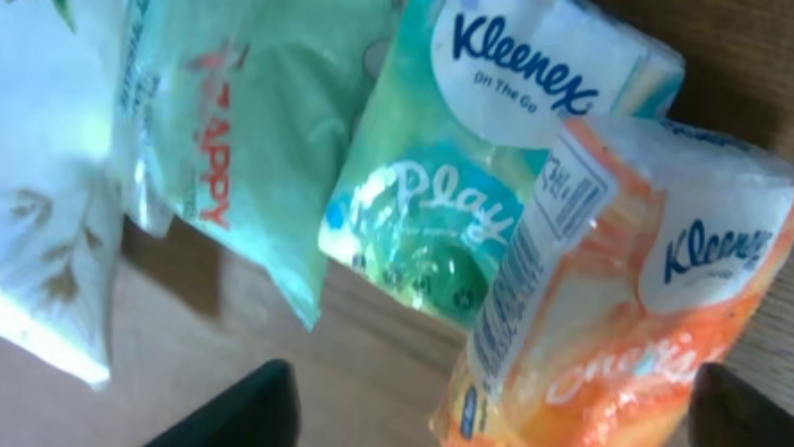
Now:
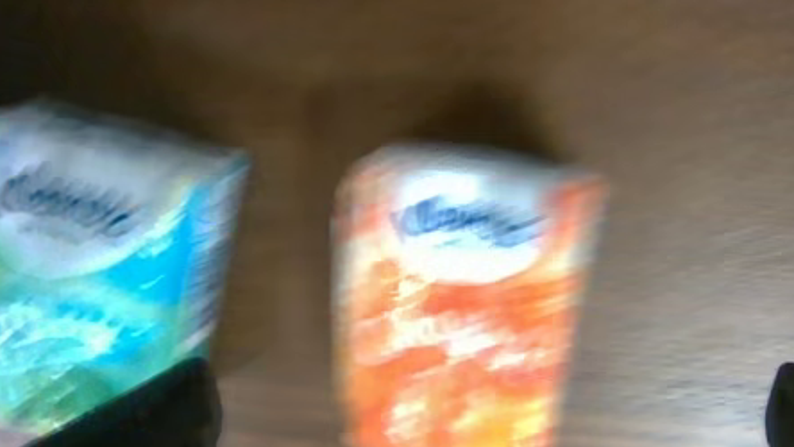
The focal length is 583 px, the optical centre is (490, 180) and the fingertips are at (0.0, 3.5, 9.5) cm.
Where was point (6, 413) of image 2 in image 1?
[381, 271]
